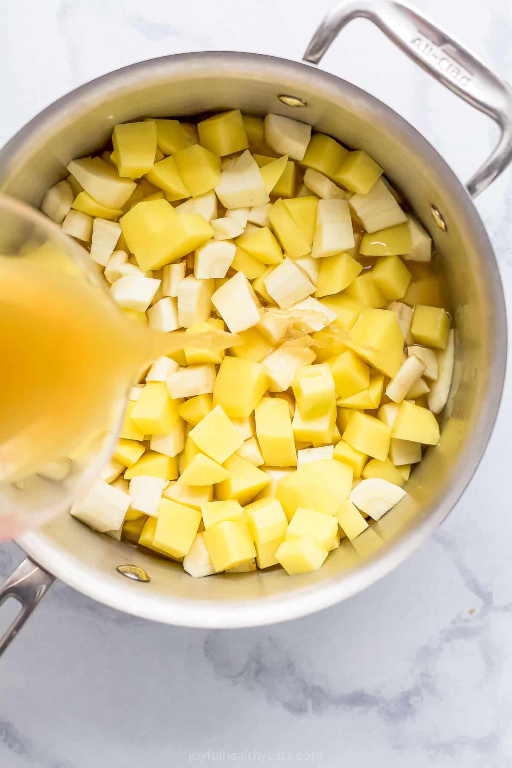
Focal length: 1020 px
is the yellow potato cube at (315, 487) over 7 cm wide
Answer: no
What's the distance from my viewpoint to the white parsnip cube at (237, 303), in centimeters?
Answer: 52.4 cm
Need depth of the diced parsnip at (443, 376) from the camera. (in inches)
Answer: 20.9 in
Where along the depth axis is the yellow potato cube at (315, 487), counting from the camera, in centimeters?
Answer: 51.8 cm
